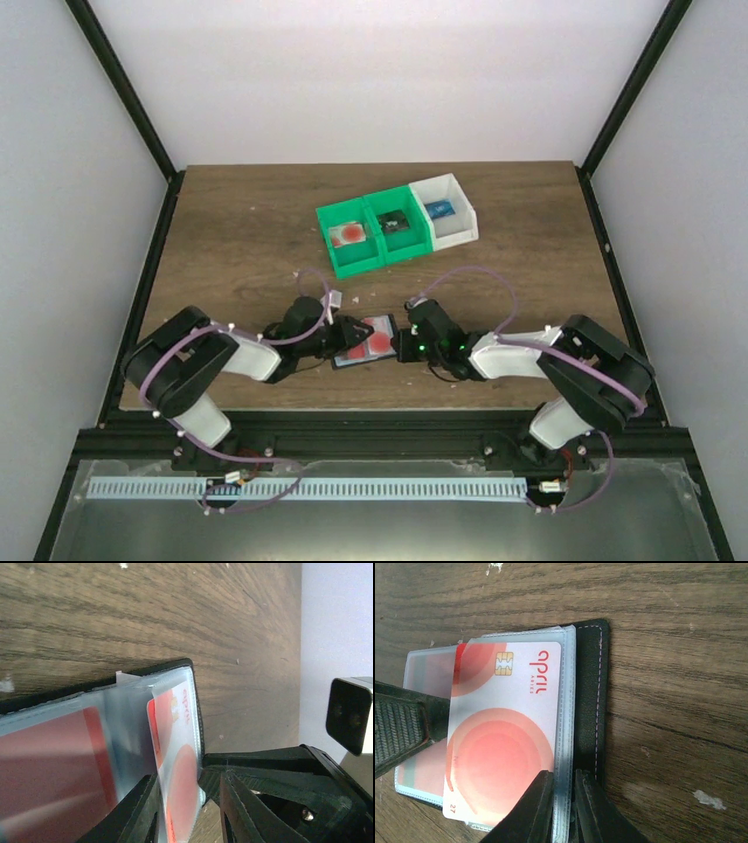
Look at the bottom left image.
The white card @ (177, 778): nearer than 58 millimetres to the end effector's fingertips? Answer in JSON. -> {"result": true}
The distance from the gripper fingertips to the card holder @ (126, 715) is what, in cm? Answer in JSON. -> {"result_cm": 4.2}
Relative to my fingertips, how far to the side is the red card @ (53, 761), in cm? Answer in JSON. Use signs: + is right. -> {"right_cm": -4.7}
